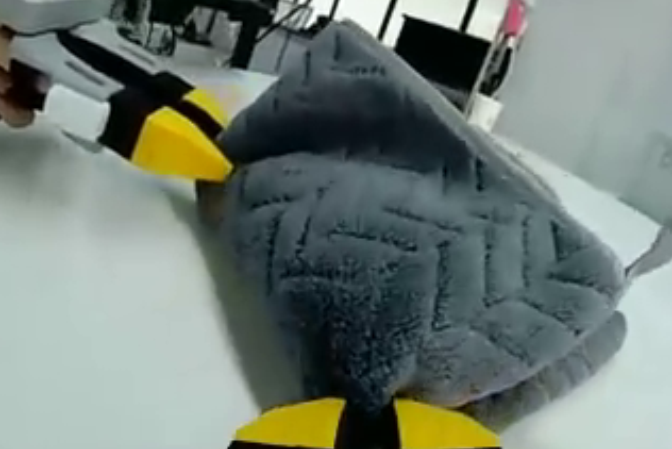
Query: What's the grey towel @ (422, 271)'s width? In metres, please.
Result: Somewhere near 0.094m.
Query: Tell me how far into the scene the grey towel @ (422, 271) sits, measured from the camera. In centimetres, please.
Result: Roughly 13.1cm from the viewpoint.
